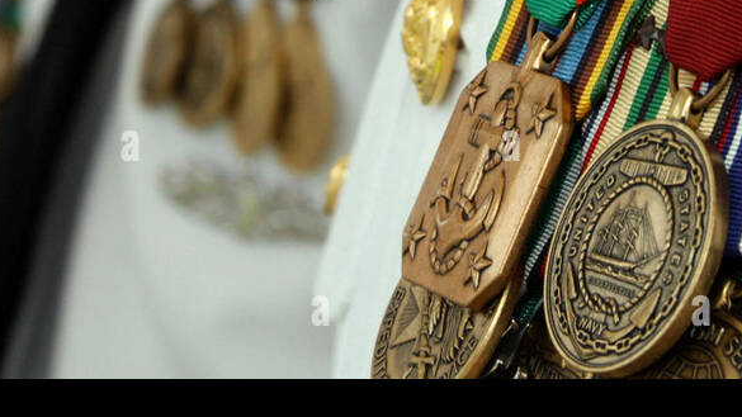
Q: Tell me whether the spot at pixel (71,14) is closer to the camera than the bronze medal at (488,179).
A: No
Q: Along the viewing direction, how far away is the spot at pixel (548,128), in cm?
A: I'd say 33.6 cm.
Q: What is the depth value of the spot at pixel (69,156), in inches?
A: Approximately 23.3 in.
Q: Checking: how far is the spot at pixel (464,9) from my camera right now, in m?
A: It's 0.373 m away.
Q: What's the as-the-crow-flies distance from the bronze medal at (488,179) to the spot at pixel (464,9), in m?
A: Roughly 0.039 m.
